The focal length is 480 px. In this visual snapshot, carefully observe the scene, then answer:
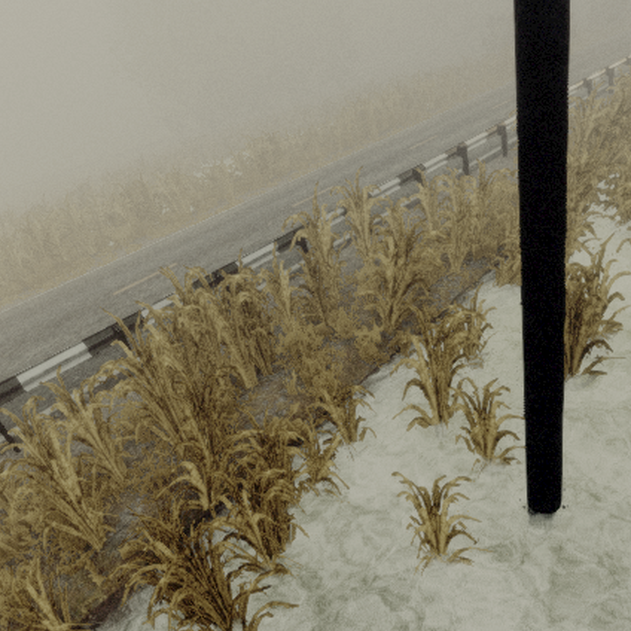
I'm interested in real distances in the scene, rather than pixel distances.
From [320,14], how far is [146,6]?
2079cm

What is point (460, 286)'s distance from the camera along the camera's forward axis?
818 cm

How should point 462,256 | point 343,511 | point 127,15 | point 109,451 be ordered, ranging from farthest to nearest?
1. point 127,15
2. point 462,256
3. point 109,451
4. point 343,511

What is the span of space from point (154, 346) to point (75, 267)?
1244 cm

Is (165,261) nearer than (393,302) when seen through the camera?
No

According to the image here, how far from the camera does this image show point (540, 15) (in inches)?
96.2

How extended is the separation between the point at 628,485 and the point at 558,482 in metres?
1.28

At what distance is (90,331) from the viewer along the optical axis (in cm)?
966

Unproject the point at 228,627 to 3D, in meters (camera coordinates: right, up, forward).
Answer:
(-0.52, -1.87, 2.77)

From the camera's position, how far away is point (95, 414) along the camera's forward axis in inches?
210

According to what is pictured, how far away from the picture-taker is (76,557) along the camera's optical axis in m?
4.83

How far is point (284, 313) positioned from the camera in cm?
702

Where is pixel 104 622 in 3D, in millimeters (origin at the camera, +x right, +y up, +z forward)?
(-1980, -2898, 4368)

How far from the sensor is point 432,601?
409 cm

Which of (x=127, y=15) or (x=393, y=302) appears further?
(x=127, y=15)

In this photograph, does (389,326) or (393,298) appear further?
(389,326)

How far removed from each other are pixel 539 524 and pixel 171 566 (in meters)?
3.20

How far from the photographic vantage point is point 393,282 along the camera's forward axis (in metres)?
6.78

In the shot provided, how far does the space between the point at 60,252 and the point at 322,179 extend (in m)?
9.19

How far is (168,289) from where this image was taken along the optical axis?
1068cm

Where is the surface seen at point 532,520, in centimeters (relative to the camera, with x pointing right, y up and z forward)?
(200, -190, 430)

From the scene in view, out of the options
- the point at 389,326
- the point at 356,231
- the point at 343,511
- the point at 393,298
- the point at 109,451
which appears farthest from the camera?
the point at 356,231

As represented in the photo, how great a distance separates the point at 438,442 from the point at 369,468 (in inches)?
34.6
